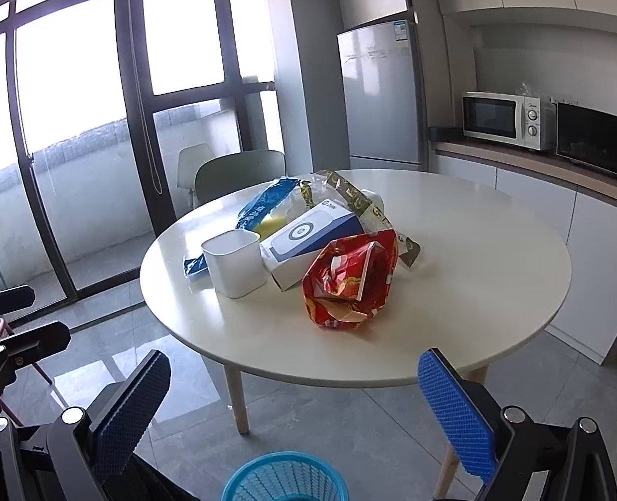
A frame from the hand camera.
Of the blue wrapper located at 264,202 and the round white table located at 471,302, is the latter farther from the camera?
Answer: no
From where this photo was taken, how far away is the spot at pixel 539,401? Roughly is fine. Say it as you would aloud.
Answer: thirty-one inches
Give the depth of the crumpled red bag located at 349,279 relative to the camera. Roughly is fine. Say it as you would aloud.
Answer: ten inches
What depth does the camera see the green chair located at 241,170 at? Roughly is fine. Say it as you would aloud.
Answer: fifty-six inches
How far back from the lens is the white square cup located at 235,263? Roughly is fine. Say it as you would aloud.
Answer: thirteen inches
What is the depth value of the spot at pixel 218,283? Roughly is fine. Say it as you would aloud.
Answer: fourteen inches
